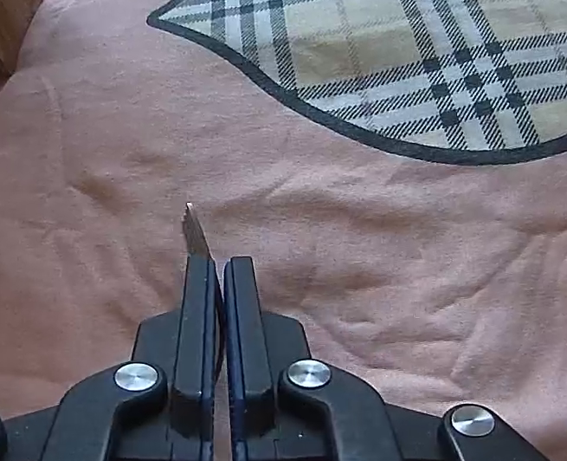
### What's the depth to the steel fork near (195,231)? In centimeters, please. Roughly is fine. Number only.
16

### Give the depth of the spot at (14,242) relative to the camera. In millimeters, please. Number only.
170

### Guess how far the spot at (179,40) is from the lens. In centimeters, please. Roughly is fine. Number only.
20

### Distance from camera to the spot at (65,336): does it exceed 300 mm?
no

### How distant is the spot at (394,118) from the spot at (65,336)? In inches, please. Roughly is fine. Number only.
5

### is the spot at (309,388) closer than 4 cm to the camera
no

